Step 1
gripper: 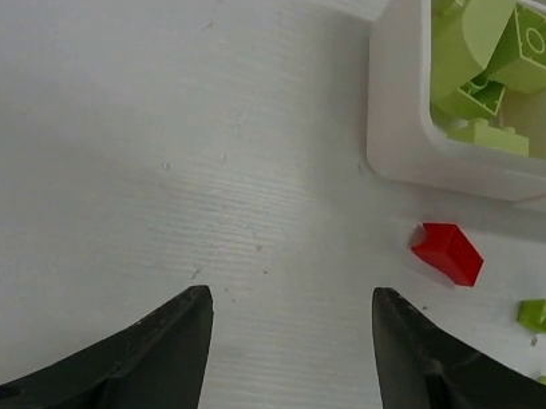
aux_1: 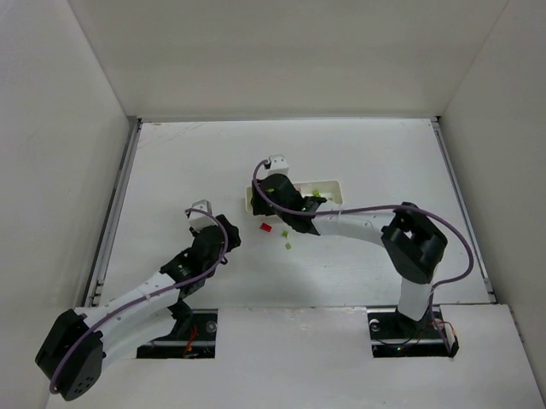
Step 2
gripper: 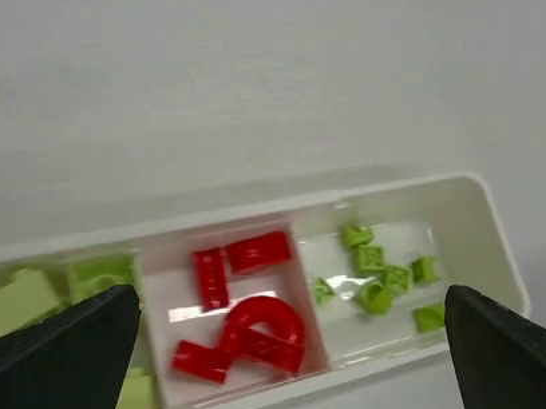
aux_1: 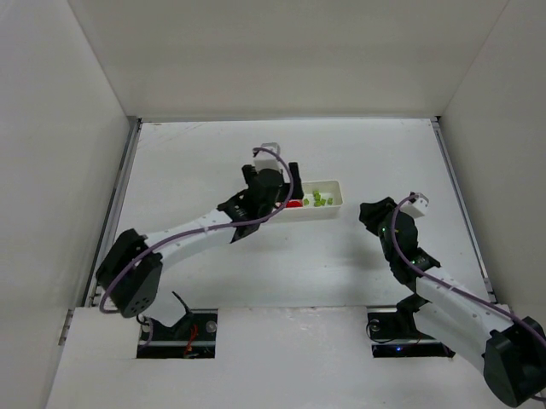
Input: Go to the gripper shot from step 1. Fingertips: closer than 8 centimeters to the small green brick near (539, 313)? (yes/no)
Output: no
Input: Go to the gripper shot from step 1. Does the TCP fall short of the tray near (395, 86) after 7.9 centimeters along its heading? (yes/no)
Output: yes
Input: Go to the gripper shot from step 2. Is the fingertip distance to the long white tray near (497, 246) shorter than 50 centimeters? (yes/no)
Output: yes
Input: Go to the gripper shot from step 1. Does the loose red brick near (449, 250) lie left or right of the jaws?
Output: right
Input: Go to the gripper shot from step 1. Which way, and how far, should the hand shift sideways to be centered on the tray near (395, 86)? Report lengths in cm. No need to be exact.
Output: 4 right
